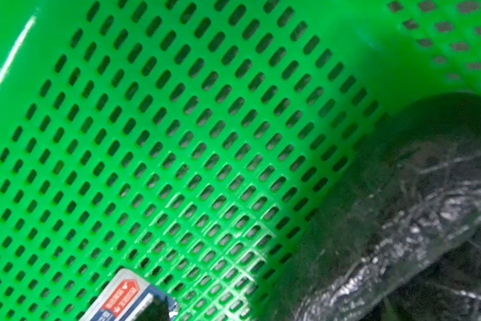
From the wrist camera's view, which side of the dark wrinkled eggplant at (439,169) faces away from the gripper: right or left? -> right
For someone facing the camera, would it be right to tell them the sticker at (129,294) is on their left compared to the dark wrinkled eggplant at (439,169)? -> no
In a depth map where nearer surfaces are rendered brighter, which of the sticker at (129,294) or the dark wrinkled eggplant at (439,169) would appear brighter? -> the dark wrinkled eggplant
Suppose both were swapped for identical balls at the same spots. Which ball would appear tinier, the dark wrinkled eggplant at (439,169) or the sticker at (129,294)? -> the sticker
